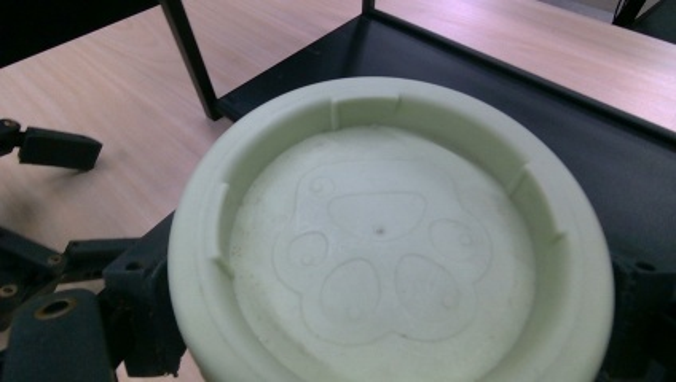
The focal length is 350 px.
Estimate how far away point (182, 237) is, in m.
0.07
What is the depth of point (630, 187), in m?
0.23
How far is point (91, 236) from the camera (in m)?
0.22
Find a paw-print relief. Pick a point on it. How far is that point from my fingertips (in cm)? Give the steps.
Where the fingertips would meet: pixel (364, 210), depth: about 11.2 cm
Paw-print relief: pixel (383, 255), depth: about 7.0 cm
Ahead = object depth - fingertip depth = 7.0 - 11.2 = -4.2 cm
Right of the fingertips: about 0.0 cm
Down from the fingertips: about 0.7 cm
Distance = sqrt(ahead^2 + right^2 + down^2) = sqrt((-4.2)^2 + 0.0^2 + 0.7^2) = 4.3 cm
